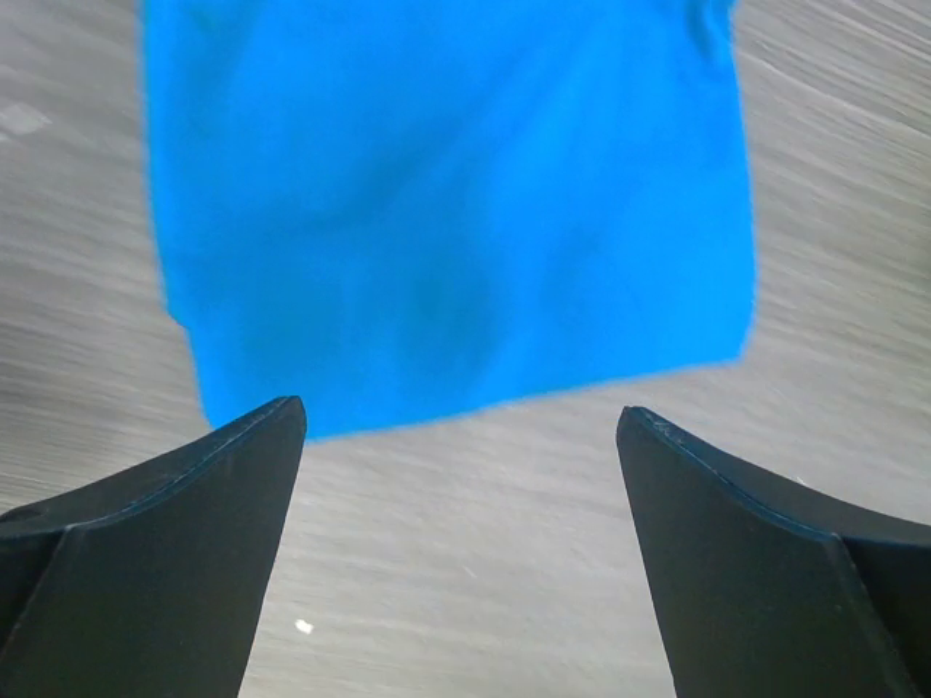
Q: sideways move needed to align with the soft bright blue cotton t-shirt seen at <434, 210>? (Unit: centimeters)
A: 1.0 centimeters to the left
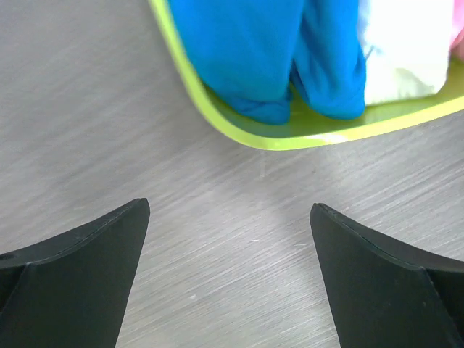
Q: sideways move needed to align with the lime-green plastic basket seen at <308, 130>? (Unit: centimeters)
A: 5.5 centimeters to the right
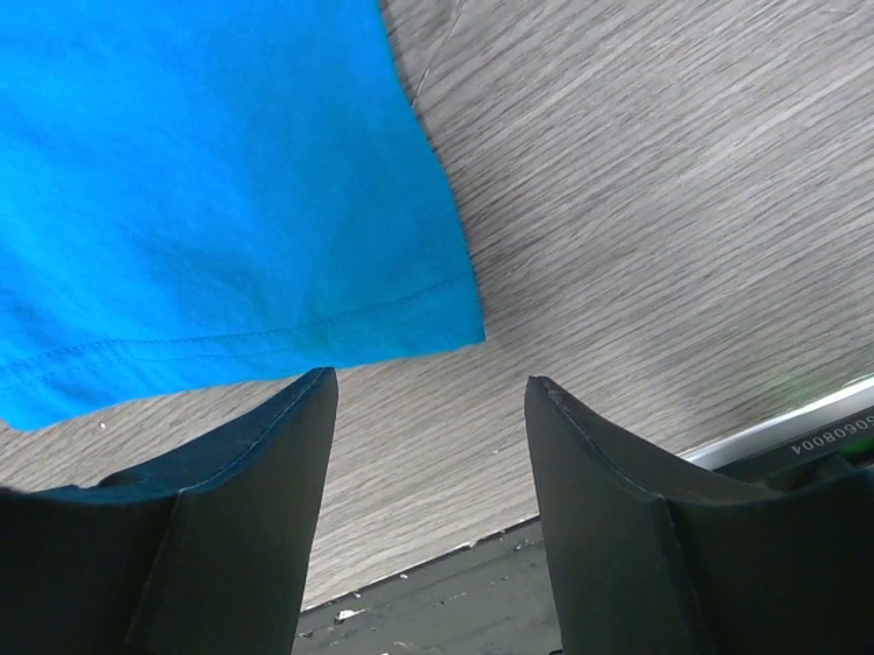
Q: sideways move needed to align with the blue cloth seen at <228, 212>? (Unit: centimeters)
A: 5.6 centimeters to the left
